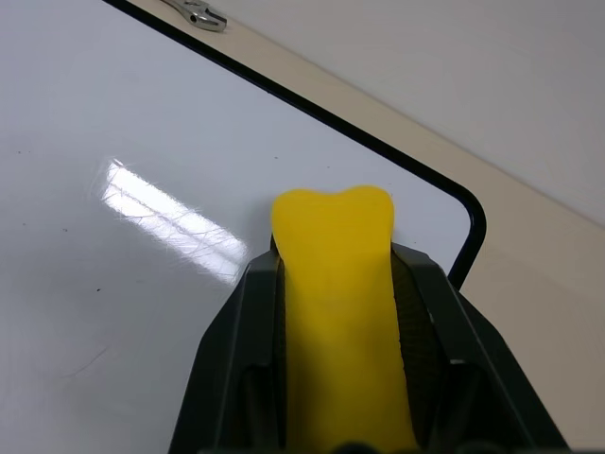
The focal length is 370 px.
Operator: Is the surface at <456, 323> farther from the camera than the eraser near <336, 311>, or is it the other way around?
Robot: The eraser near <336, 311> is more distant.
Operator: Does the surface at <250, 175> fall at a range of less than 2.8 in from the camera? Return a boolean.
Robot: false
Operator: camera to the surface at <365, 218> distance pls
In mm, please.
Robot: 100 mm from the camera.
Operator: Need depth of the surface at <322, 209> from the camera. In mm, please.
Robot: The depth is 101 mm.
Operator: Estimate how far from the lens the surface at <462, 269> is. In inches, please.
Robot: 4.7 in from the camera.
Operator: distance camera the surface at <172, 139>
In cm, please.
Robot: 12.2 cm.
